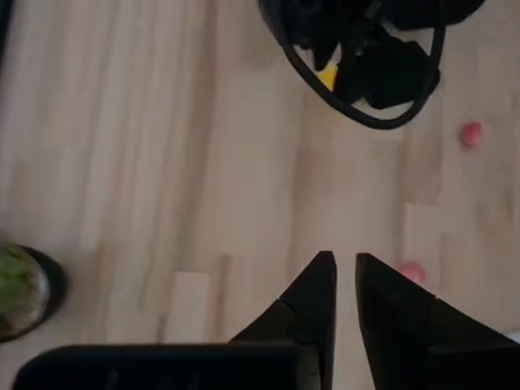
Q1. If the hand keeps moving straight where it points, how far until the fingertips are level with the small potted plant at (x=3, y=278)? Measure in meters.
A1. 0.217m.

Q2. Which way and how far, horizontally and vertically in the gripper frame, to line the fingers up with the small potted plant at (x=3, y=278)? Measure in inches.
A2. You'd move 12.4in to the left and 5.2in down.

